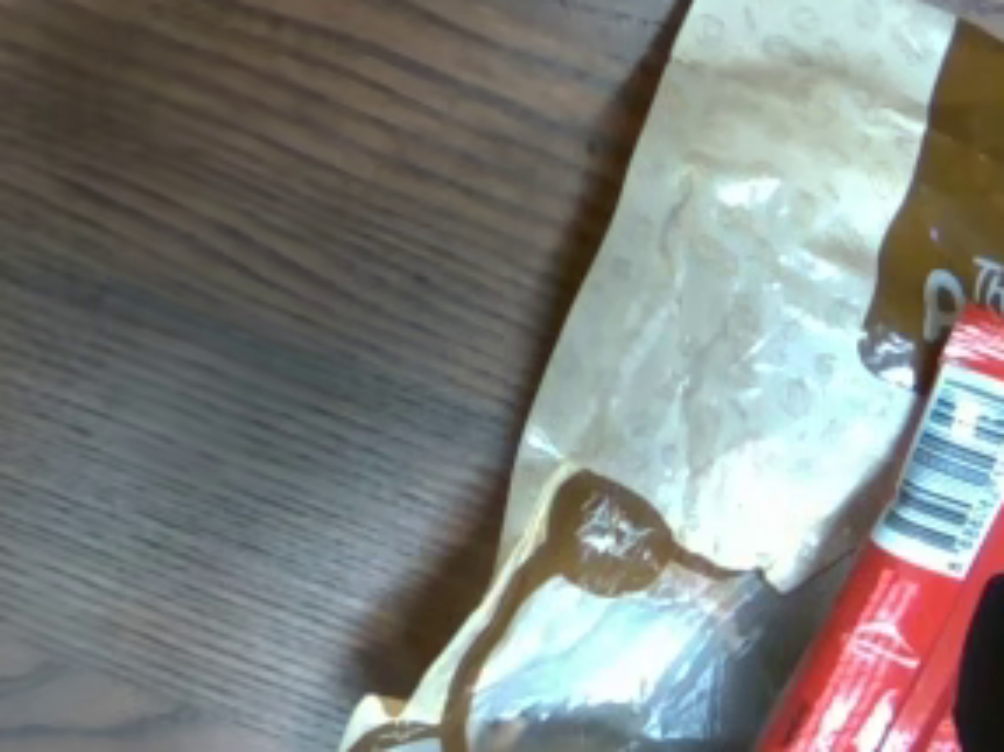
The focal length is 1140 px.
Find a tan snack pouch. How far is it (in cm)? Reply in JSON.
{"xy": [890, 169], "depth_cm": 19.4}
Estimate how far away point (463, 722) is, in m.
0.22
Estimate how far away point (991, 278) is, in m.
0.19
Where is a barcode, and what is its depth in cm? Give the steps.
Location: (977, 428)
Edges: (920, 566), (996, 382)
Apparent span = sqrt((996 - 920)^2 + (566 - 382)^2) = 199 px
True span: about 3.2 cm
Distance from the camera = focal length * true span / apparent span = 1140 * 3.2 / 199 = 18.3 cm
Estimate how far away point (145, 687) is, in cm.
24.9
